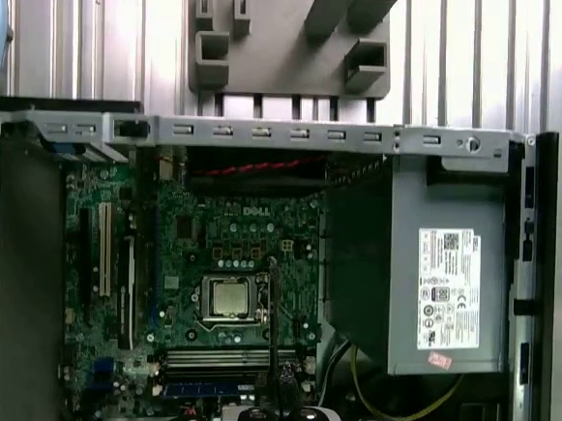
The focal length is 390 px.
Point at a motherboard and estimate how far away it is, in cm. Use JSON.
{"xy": [176, 281], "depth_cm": 37.2}
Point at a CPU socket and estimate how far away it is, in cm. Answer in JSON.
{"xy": [227, 294], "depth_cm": 37.2}
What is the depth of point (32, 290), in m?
0.279
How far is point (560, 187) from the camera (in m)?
0.234
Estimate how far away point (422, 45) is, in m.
0.405
